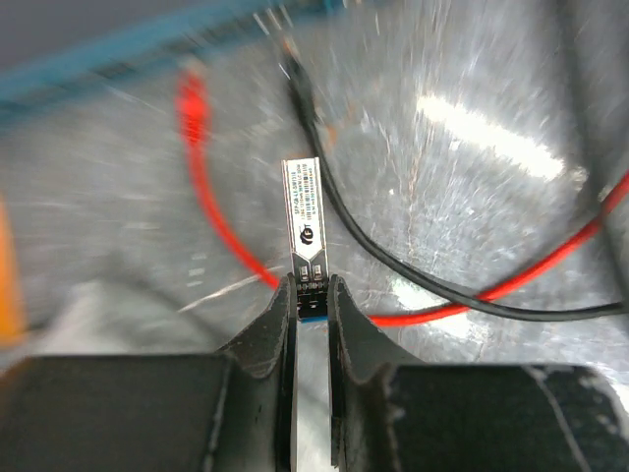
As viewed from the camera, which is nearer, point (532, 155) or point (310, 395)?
point (310, 395)

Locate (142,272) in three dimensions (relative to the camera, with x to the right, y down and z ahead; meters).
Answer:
(-0.108, 0.021, 0.232)

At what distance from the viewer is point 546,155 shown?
207 mm

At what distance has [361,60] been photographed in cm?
20.4

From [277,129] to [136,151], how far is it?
8.3 centimetres

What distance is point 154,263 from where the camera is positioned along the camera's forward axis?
23.1 cm

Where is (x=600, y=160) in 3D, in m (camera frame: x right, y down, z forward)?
(0.152, -0.042, 0.206)

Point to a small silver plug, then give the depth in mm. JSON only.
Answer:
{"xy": [306, 221], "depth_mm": 132}

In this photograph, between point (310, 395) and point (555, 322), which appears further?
point (555, 322)

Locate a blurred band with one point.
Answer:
[108,54]

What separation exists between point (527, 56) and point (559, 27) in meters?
0.020

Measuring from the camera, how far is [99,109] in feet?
0.709

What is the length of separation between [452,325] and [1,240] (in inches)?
10.94

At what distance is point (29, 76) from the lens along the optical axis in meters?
0.172

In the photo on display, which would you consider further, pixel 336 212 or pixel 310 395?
pixel 336 212

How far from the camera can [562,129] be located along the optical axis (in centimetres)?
20.4

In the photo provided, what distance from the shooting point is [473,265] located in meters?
0.220

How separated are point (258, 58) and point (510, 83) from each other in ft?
0.441

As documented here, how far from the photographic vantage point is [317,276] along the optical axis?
0.443 feet
